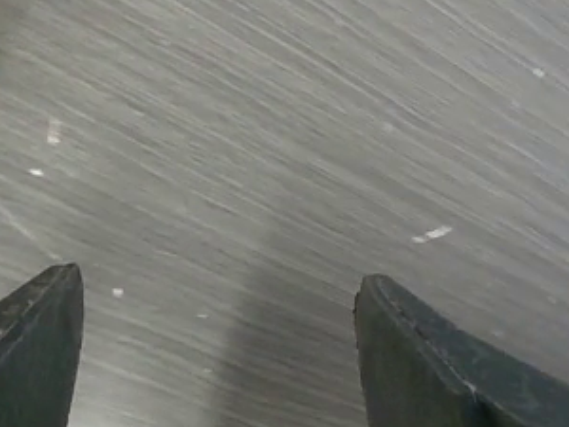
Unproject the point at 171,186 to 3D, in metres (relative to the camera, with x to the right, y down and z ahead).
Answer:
(-0.047, -0.011, 0.304)

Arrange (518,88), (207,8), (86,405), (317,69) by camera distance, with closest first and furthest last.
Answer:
(86,405) → (207,8) → (317,69) → (518,88)

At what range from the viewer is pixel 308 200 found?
0.335 metres

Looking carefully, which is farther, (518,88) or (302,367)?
(518,88)

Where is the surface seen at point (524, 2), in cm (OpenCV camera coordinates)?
(13.3, -11.8, 42.2)

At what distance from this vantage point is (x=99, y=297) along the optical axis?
0.283 m

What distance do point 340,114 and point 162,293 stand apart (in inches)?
4.76

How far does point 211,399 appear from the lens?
30.0 cm

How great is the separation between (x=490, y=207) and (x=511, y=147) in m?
0.038

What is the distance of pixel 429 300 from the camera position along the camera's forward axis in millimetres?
361

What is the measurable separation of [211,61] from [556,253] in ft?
0.704

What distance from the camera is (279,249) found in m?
0.325

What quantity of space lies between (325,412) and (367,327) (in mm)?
199

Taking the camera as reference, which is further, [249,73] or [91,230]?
[249,73]

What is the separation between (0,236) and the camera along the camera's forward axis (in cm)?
26.7

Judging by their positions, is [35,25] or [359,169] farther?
[359,169]

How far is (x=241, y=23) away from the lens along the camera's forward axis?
0.330 m

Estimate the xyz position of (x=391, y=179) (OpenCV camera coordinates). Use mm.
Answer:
(50, -16, 360)

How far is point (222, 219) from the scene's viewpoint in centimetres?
31.3

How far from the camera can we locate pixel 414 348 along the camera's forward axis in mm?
104

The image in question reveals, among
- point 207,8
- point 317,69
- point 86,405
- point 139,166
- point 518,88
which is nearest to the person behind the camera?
point 86,405

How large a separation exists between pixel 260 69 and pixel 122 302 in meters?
0.121

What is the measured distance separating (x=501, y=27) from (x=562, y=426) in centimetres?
36.9
